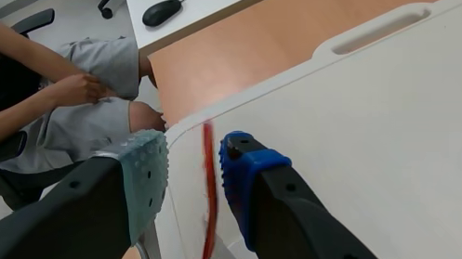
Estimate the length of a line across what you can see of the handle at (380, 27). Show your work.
Real size ≈ 12.9 cm
Opposite edges: (314, 57), (430, 5)
Size in the image = √((430 - 314)² + (57 - 5)²) = 127 px
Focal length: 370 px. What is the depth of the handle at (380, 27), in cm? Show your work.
Depth = focal length · real size / size in the image = 370 · 12.9 / 127 = 37.6 cm
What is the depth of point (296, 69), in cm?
37.5
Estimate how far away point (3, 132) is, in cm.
80.6
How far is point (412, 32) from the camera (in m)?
0.357
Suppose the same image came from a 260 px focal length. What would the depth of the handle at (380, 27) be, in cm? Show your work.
Depth = focal length · real size / size in the image = 260 · 12.9 / 127 = 26.4 cm
